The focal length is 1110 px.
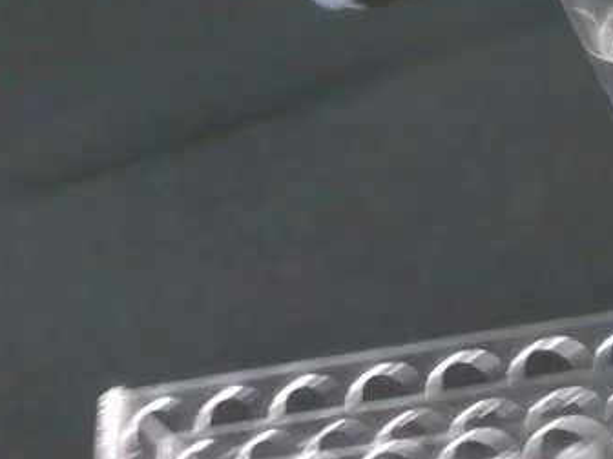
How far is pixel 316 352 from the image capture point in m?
0.416

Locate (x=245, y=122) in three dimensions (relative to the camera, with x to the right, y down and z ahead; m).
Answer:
(-0.027, -0.047, 0.488)

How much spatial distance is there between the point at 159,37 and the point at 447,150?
6.51 inches

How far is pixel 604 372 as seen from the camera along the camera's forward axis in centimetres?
37.3

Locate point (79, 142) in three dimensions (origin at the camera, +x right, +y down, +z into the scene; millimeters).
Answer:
(-105, -40, 511)

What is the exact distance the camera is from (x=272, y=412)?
400 millimetres

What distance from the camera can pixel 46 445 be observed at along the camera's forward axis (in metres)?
0.429

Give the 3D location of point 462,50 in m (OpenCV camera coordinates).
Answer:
(0.066, -0.077, 0.473)

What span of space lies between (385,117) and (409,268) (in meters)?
0.076

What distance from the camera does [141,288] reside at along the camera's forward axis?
456 millimetres

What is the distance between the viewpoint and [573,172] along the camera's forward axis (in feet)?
1.394

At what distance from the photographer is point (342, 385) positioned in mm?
401

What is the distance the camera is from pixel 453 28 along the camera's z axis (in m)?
0.482

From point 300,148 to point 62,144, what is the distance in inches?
4.64

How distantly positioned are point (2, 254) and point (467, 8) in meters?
0.230

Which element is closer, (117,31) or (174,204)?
(174,204)

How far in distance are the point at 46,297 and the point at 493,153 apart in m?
0.194

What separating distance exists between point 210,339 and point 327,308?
0.047 m

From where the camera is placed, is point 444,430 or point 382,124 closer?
point 444,430

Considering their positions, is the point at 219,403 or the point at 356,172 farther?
the point at 356,172

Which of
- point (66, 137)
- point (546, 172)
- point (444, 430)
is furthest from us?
point (66, 137)

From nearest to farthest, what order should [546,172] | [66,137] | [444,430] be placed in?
[444,430] < [546,172] < [66,137]

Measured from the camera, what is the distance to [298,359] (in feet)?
1.363
